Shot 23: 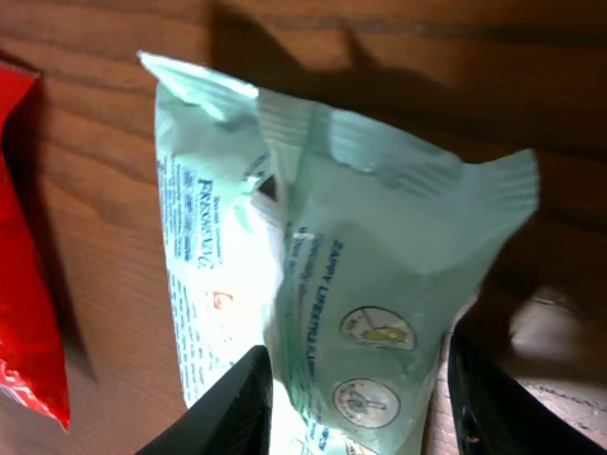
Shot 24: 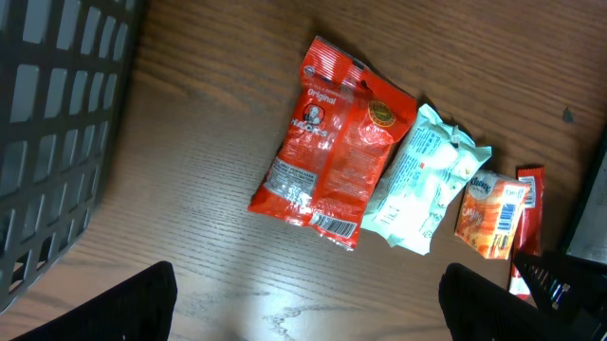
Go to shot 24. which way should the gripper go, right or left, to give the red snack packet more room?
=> left
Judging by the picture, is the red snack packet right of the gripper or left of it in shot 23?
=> left
